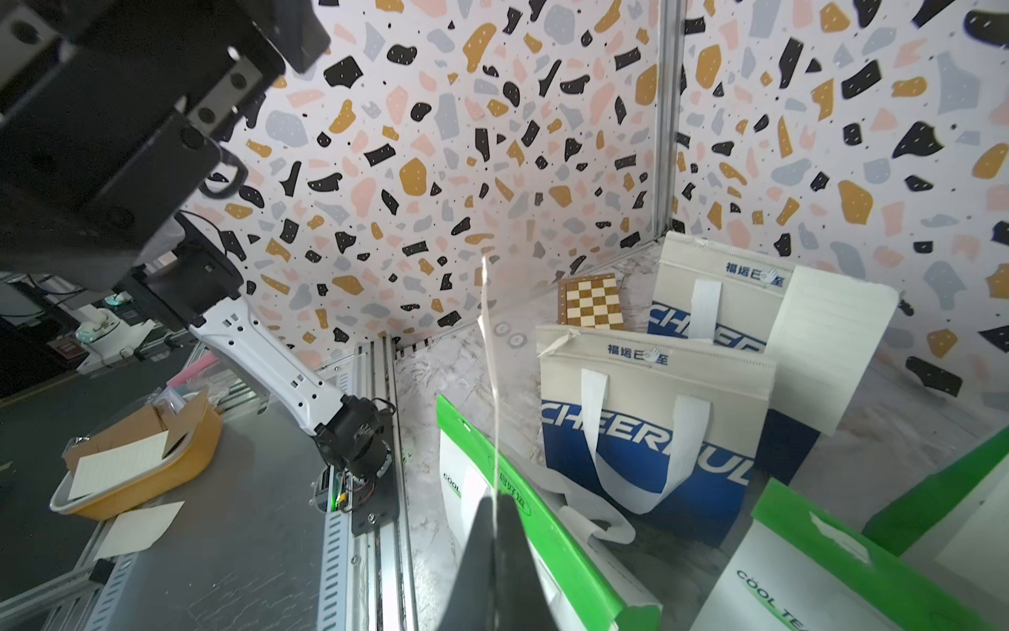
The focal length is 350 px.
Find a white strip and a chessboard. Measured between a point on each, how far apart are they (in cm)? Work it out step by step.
White strip: at (691, 413), depth ≈ 30.3 cm
Chessboard: at (590, 294), depth ≈ 72.4 cm
Difference across the image ≈ 11.8 cm
Depth difference = 72.4 − 30.3 = 42.1 cm
Straight-line distance = √(difference across the image² + depth difference²) = √(11.8² + 42.1²) = 43.7 cm
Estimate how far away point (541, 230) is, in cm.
82.3
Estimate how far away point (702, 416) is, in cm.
29.8
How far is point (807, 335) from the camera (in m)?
0.324
